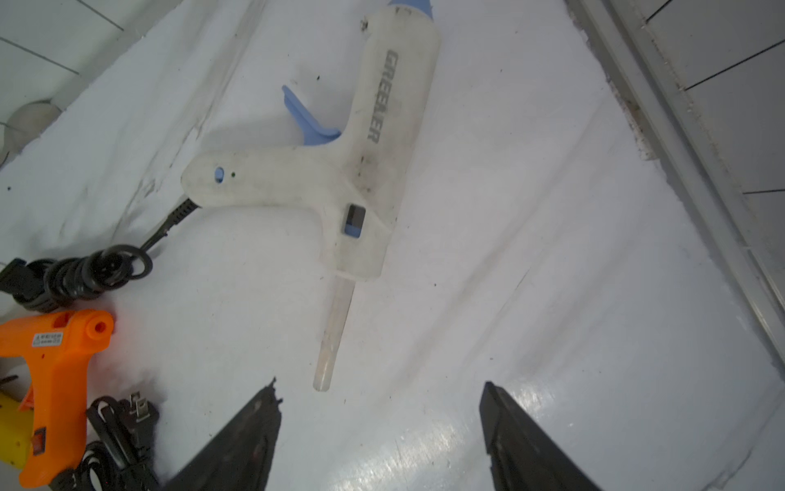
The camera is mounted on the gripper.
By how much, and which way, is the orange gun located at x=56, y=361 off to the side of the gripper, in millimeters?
Roughly 238 millimeters to the left.
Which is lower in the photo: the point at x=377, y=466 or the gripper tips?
In the photo, the point at x=377, y=466 appears lower than the gripper tips.
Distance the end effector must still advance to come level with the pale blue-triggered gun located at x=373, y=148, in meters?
It's 0.090 meters.
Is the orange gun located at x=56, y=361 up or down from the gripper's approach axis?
You'd move down.
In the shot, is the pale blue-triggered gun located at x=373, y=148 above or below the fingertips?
The pale blue-triggered gun located at x=373, y=148 appears above the fingertips in the shot.
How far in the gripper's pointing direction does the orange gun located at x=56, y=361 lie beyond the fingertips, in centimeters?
About 7.9 centimeters.
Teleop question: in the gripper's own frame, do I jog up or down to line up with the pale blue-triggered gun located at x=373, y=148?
The gripper should go up.
